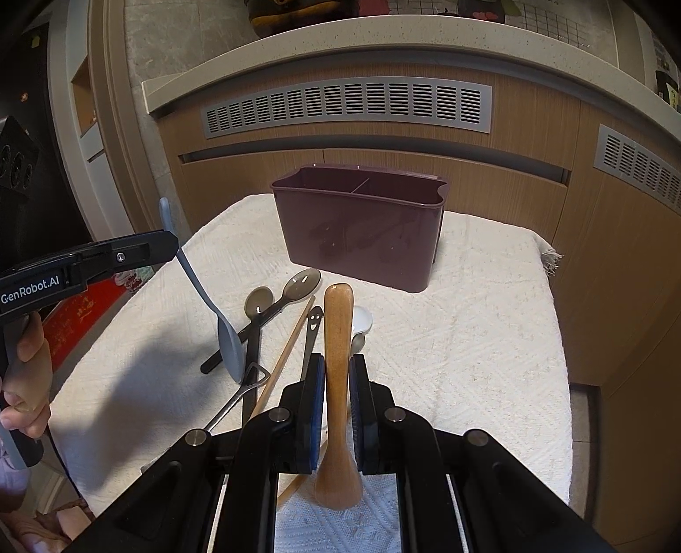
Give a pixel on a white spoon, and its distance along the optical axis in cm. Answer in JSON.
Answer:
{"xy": [361, 321], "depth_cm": 25.8}

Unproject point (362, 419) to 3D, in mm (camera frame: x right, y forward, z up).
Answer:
(7, 72, -42)

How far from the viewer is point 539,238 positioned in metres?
0.38

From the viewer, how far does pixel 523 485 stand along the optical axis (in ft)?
0.13

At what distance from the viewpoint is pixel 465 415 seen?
0.18m

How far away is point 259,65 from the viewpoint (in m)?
0.38

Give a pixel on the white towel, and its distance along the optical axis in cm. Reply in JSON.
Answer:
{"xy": [471, 345], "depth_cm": 22.8}

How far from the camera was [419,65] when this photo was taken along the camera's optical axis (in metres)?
0.31

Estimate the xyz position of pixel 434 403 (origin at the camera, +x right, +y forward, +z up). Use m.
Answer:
(0.075, 0.189, -0.099)

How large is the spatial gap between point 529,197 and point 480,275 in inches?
8.07

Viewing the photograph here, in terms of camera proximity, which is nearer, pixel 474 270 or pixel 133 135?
pixel 474 270

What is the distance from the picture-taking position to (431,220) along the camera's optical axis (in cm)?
23.3

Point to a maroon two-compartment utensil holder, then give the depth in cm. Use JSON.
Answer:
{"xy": [361, 230], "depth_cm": 27.0}

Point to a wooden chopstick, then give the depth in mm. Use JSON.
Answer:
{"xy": [290, 345], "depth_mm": 244}

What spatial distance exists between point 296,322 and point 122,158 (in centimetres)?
69.0

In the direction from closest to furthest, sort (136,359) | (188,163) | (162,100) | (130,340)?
1. (136,359)
2. (130,340)
3. (162,100)
4. (188,163)

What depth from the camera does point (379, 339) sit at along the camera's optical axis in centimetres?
24.5

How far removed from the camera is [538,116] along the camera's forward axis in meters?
0.28

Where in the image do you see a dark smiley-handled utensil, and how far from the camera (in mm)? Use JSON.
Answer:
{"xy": [311, 332], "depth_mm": 257}

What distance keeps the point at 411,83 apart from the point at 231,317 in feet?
1.38

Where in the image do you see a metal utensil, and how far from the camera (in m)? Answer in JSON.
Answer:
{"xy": [246, 389], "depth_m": 0.207}

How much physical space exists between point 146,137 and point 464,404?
870mm

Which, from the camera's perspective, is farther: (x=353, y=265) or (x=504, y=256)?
(x=504, y=256)
